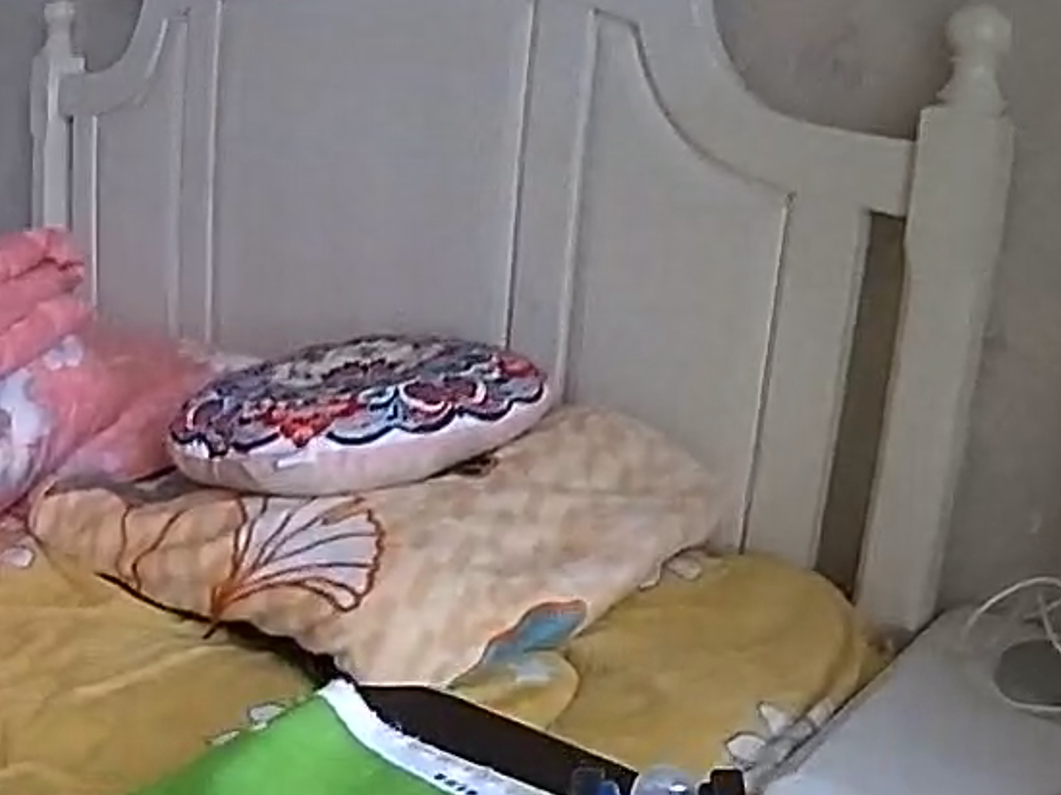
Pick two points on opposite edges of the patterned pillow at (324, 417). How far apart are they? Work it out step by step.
Physical span ≈ 37.2 cm
Edge pixels: (171, 438), (548, 388)
Span in the image = √((548 - 171)² + (438 - 388)²) = 380 px
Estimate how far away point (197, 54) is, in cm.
149.3
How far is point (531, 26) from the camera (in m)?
1.200
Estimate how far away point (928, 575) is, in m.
1.123
